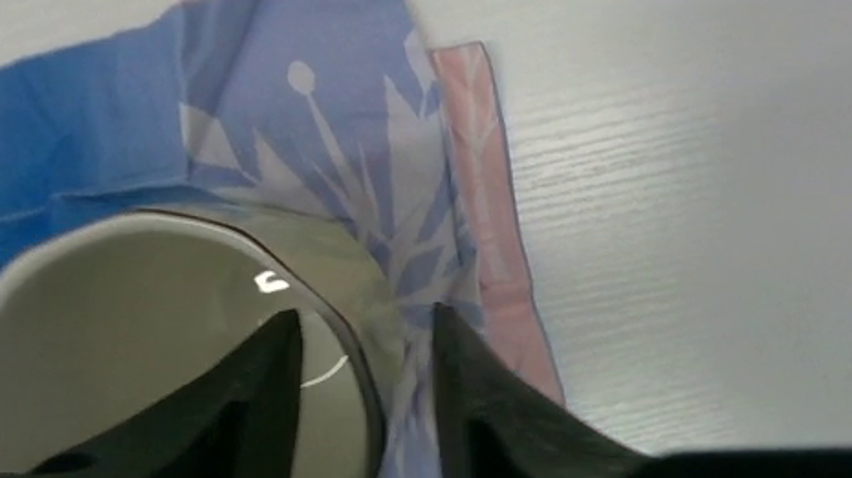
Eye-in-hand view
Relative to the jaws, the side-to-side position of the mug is 2.4 in left.
